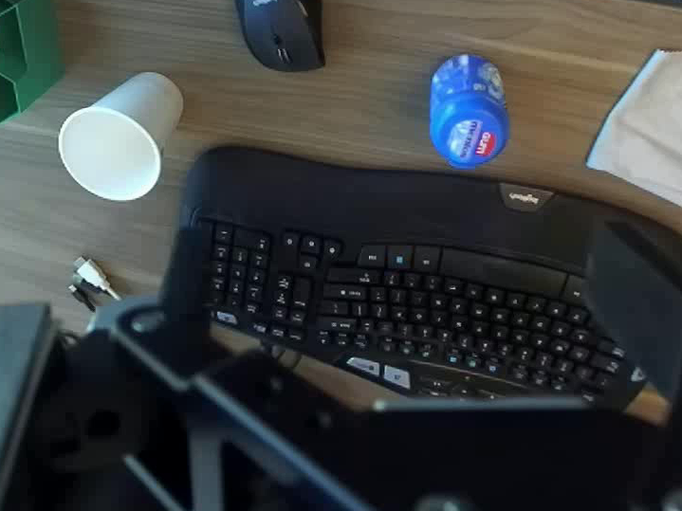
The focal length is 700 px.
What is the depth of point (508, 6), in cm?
54.6
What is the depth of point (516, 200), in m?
0.604
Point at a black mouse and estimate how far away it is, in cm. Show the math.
Location: (278, 11)
Endpoints: (236, 12), (322, 8)
Apparent span = sqrt((322 - 236)^2 + (12 - 8)^2) = 86 px
Real span ≈ 6.9 cm
Distance from the camera = focal length * real span / apparent span = 700 * 6.9 / 86 = 56.2 cm
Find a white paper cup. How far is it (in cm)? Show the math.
Location: (150, 106)
Endpoints: (71, 177), (182, 109)
Apparent span = sqrt((182 - 71)^2 + (177 - 109)^2) = 130 px
Real span ≈ 11.2 cm
Distance from the camera = focal length * real span / apparent span = 700 * 11.2 / 130 = 60.3 cm
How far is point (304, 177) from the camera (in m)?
0.646
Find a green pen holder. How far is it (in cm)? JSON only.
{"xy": [36, 39], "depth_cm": 61.0}
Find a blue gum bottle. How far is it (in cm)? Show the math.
Location: (468, 112)
Endpoints: (429, 118), (505, 104)
Apparent span = sqrt((505 - 429)^2 + (118 - 104)^2) = 77 px
Real span ≈ 5.5 cm
Distance from the camera = focal length * real span / apparent span = 700 * 5.5 / 77 = 50.0 cm
